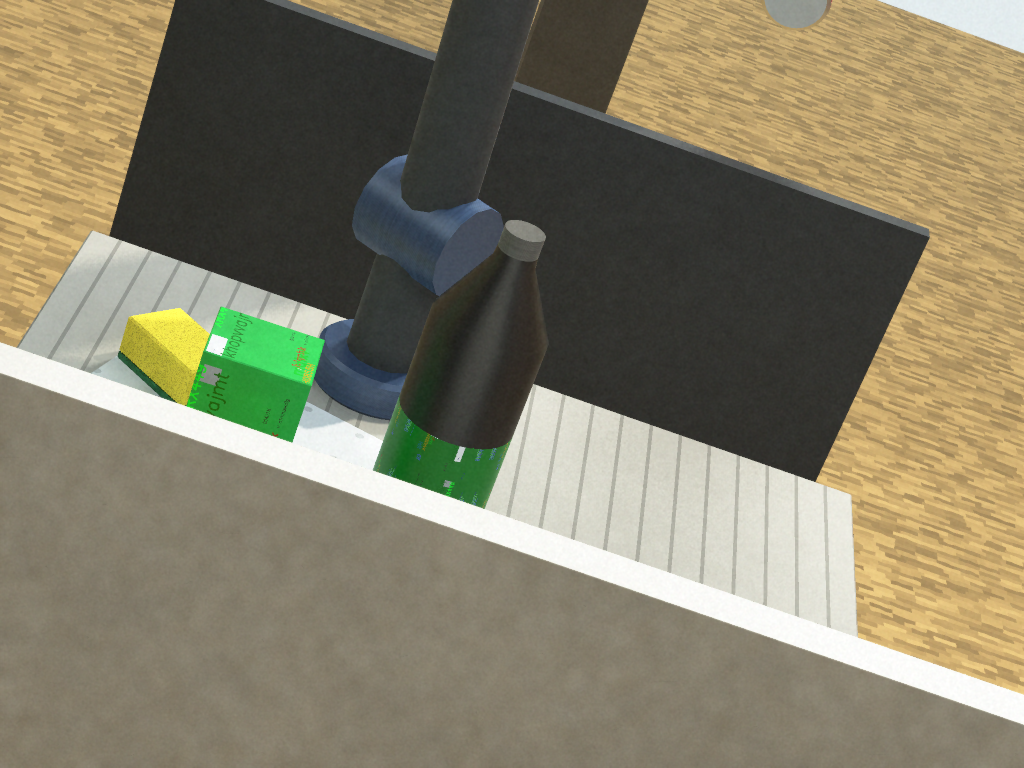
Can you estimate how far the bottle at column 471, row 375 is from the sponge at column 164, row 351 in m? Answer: 0.3 m
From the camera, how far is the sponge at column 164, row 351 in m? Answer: 1.9 m
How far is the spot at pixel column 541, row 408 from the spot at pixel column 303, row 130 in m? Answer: 0.4 m
